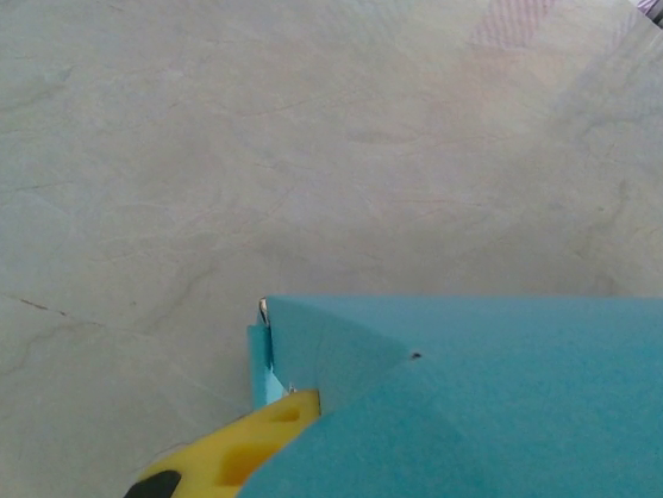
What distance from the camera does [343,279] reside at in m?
0.215

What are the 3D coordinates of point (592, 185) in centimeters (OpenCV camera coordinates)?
(17.1, -4.2, 30.7)

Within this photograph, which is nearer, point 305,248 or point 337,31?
point 305,248

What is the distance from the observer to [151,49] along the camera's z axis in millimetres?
271

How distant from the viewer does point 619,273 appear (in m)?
0.266

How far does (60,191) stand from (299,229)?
10.8cm

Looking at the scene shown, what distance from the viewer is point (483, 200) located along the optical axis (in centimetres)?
27.1

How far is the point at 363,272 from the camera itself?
22.0 centimetres

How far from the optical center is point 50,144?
21.5 centimetres

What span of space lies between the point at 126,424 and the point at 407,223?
158 mm

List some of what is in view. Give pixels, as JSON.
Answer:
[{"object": "card", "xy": [507, 422]}]

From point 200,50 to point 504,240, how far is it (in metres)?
0.211

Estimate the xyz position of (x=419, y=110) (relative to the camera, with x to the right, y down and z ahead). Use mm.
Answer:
(57, -91, 305)

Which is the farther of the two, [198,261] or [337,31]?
[337,31]

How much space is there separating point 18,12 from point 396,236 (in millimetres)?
249

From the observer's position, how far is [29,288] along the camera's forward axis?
175 millimetres

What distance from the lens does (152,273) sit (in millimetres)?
192

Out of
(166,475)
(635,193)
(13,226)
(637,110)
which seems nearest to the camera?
(166,475)
